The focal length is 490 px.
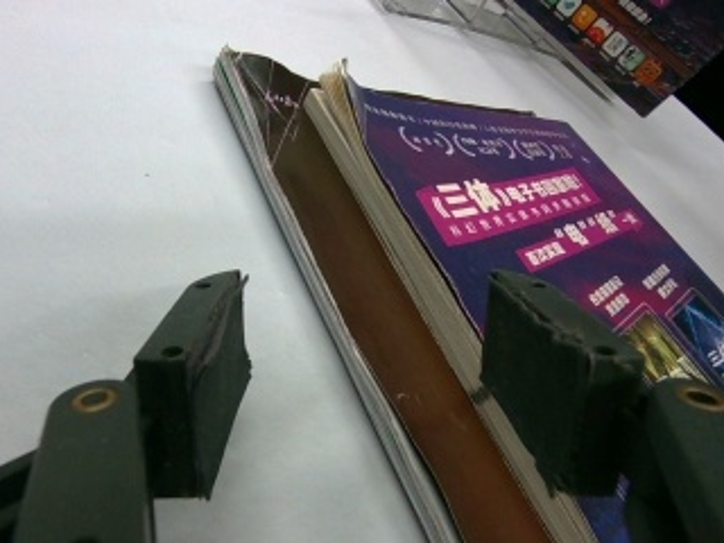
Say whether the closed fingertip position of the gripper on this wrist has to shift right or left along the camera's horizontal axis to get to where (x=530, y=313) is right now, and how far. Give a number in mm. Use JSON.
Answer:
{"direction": "right", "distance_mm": 28}

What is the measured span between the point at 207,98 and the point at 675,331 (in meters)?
0.210

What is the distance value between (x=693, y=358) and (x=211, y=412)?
8.02 inches

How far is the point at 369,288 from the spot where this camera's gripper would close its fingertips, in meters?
0.037

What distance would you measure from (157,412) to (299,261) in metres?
0.086

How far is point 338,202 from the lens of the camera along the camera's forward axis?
0.556ft

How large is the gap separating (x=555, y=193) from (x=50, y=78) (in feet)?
0.687

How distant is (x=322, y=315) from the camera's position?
0.141 metres

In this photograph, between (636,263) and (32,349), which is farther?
(636,263)

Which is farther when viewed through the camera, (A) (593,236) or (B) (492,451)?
(A) (593,236)

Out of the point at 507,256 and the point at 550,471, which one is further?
the point at 507,256

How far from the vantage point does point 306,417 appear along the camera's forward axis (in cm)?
12.2

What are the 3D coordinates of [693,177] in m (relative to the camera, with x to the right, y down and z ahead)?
(0.262, -0.075, 0.406)

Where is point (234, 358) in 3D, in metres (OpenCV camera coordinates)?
(-0.023, 0.016, 0.087)

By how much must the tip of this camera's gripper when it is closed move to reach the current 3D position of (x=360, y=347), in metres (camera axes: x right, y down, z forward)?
(-0.002, 0.013, 0.018)

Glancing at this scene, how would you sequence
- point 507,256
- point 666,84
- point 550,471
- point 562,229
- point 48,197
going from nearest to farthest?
point 550,471 < point 48,197 < point 507,256 < point 562,229 < point 666,84

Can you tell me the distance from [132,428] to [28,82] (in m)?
0.139

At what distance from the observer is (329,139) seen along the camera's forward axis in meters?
0.184

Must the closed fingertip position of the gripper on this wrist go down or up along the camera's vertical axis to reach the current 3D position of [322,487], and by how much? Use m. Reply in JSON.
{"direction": "down", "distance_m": 0.043}

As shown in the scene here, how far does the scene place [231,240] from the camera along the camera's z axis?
146mm

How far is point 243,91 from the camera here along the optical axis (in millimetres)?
171

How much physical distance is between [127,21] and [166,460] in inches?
7.33

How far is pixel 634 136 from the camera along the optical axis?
40.1 cm

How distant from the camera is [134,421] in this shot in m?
0.059

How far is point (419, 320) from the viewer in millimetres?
154

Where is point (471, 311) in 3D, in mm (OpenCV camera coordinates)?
(32, 12, 149)

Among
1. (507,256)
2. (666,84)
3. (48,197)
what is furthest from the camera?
(666,84)
